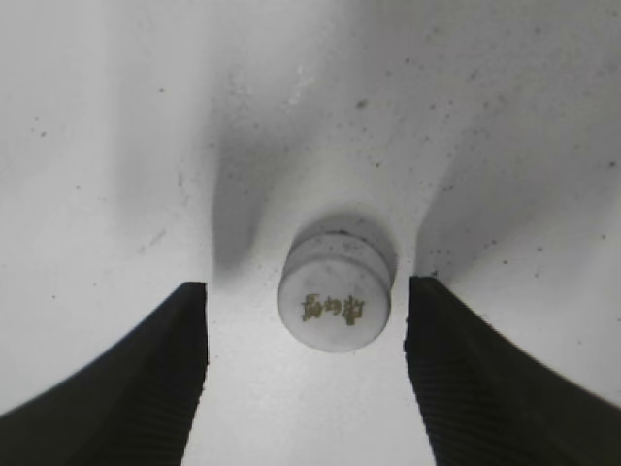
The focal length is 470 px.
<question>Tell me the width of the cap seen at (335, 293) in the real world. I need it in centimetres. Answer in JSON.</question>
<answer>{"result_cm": 2.7}</answer>
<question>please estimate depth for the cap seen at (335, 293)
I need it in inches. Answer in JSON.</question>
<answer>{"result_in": 4.4}</answer>
